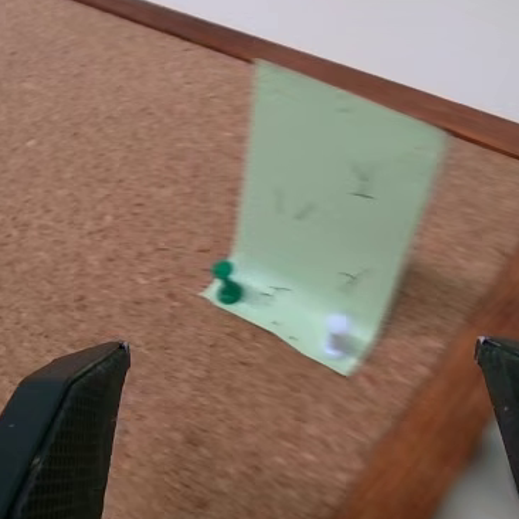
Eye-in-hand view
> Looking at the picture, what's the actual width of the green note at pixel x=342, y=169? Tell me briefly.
About 5.1 centimeters.
